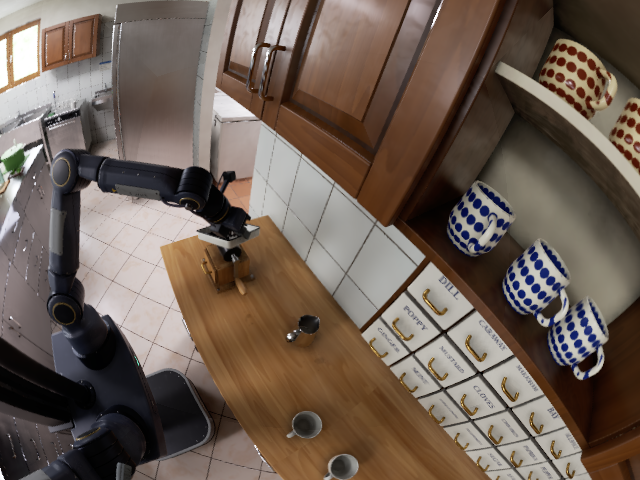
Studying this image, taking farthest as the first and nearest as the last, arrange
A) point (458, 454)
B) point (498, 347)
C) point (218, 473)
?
point (218, 473) → point (458, 454) → point (498, 347)

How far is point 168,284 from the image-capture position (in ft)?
5.335

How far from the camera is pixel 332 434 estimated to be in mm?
590

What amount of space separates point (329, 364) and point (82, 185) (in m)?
0.890

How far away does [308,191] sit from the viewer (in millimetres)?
910

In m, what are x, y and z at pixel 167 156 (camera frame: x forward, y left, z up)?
(2.021, 1.555, 0.851)

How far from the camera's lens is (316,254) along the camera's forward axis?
3.242 feet

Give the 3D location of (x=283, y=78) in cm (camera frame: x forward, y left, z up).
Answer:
(35.1, 6.3, 28.0)

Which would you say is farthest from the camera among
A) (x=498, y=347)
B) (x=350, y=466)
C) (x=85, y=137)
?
(x=85, y=137)

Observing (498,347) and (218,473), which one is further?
(218,473)

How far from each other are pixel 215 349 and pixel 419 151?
79.0 centimetres

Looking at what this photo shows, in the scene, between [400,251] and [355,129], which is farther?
[400,251]

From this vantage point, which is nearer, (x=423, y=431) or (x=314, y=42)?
(x=314, y=42)

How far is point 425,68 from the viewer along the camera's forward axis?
0.604ft

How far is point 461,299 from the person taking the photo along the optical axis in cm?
36.0

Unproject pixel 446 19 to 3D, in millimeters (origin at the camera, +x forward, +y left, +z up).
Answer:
(142, -124, 216)

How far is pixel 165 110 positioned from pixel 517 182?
2.490 meters

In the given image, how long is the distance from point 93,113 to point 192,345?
3.926 meters

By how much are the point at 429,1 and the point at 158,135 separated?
8.080ft

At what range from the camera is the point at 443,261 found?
10.35 inches

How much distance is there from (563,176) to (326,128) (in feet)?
1.475

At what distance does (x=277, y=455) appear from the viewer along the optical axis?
0.504m

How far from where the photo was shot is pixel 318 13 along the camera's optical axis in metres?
0.256
